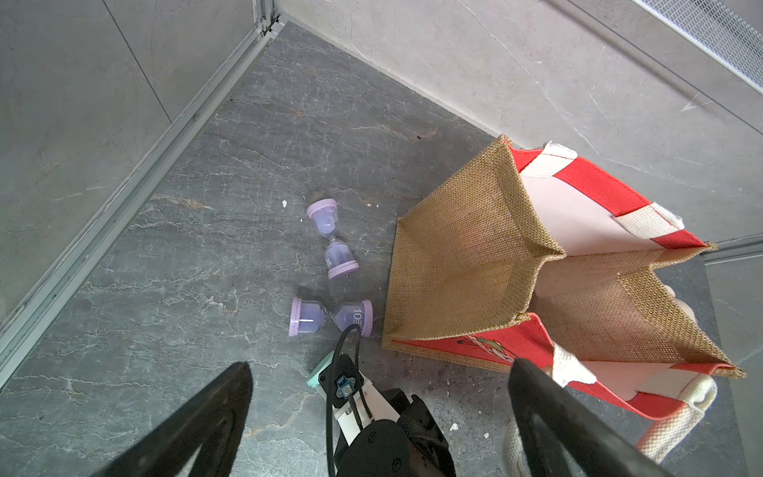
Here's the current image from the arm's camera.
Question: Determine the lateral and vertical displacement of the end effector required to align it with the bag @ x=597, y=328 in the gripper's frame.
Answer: Right by 244 mm and down by 142 mm.

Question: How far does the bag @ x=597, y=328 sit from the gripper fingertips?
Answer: 324 mm.

